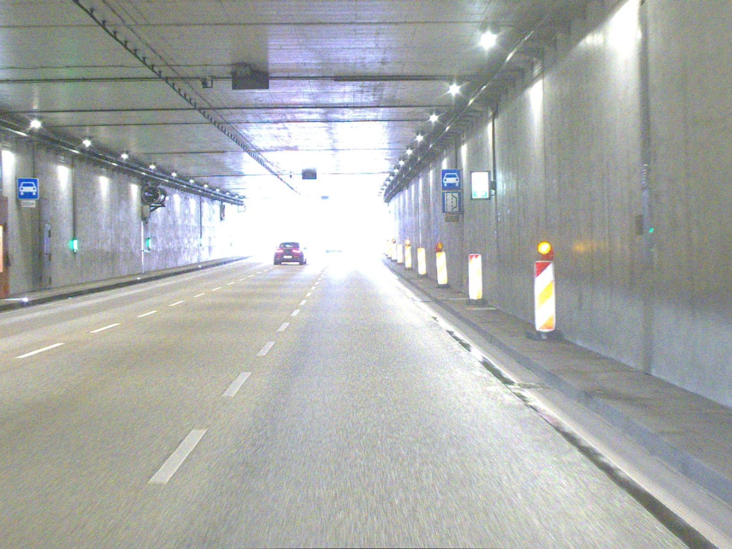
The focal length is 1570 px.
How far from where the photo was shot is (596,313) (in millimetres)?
21567

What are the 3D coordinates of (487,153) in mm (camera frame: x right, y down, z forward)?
(3060, -2999, 39265)

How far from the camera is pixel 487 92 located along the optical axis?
3595 cm

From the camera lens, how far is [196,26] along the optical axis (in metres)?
25.9

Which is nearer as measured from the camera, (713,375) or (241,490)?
(241,490)

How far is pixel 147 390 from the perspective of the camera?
16784 mm

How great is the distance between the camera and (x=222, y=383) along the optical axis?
683 inches

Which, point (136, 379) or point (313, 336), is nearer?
point (136, 379)

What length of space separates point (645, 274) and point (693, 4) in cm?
385

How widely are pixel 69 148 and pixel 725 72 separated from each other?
38633mm

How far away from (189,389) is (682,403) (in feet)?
17.8

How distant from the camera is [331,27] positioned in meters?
26.2

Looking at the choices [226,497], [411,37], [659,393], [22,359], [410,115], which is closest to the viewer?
[226,497]

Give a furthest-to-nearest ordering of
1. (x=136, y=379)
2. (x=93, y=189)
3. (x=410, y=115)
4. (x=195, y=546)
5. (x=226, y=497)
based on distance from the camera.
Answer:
(x=93, y=189) → (x=410, y=115) → (x=136, y=379) → (x=226, y=497) → (x=195, y=546)

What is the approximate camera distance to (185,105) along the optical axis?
4125 centimetres

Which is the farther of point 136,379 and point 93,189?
point 93,189

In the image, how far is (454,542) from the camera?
26.9 ft

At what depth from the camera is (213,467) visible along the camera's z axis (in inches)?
426

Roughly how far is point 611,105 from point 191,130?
3259cm

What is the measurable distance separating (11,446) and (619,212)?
9746 mm

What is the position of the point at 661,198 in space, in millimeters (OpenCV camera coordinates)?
(3110, -793, 16518)

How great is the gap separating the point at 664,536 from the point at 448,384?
9.07m

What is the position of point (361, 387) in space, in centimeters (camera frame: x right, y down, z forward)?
(-5, 121, 1694)
